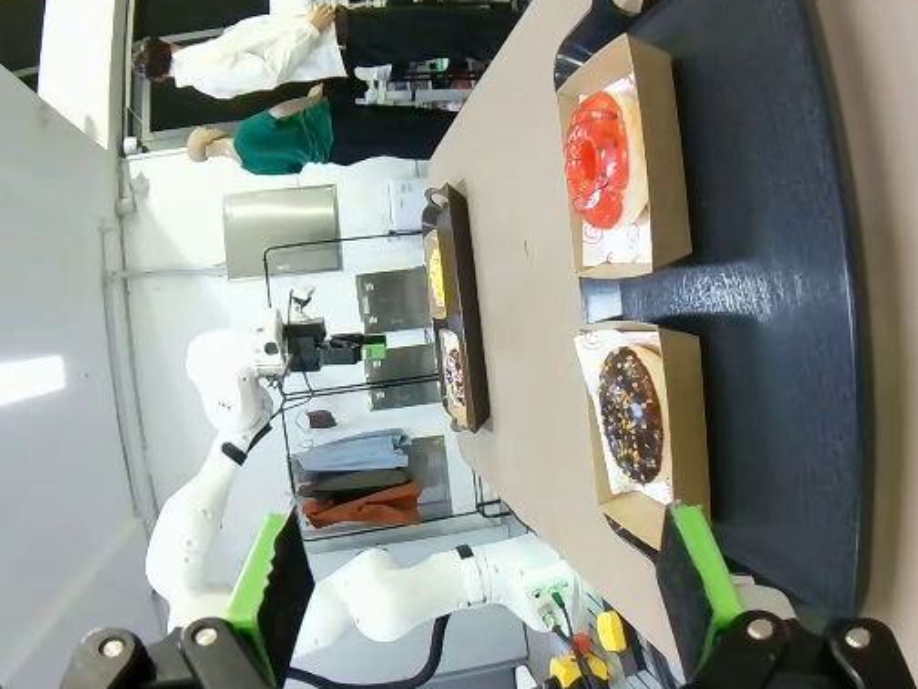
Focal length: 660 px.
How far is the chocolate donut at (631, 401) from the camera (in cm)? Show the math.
Physical size ~ 9.2 cm
Edges: (622, 347), (639, 482)
Size in pixels = sqrt((639 - 622)**2 + (482 - 347)**2) = 136 px
Distance = focal length * physical size / size in pixels = 660 * 9.2 / 136 = 44.6 cm
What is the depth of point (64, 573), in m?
2.779
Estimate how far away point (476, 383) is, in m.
0.984
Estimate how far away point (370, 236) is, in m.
4.566
